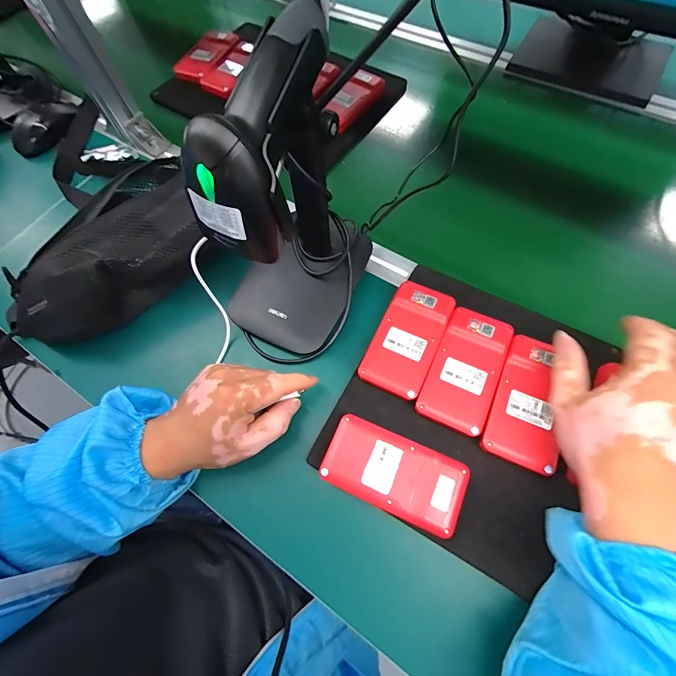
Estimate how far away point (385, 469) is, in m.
0.294
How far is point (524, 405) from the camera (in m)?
0.309
